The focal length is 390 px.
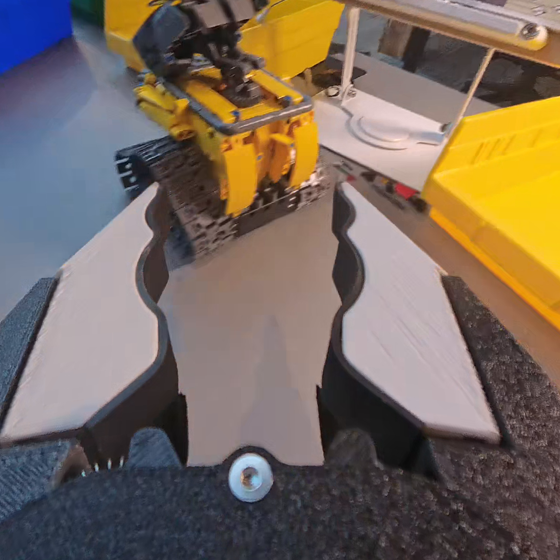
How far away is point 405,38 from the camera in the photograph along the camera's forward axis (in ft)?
7.759

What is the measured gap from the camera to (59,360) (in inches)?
2.82

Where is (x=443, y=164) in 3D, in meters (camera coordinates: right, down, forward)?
(0.143, -0.106, 0.347)

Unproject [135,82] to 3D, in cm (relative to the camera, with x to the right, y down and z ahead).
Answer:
(-19.7, -26.8, 48.4)

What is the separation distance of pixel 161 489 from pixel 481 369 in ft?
0.186

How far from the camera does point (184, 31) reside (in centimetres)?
22.2

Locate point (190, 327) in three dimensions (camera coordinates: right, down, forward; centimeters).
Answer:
(-6.4, 3.0, 27.9)

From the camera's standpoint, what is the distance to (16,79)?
448 mm

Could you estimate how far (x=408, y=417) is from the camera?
68mm

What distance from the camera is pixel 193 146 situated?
0.900 ft

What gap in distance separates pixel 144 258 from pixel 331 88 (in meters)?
0.527

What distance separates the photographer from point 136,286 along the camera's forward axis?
0.087m

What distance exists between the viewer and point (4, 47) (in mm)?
434

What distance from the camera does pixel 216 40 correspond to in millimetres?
253
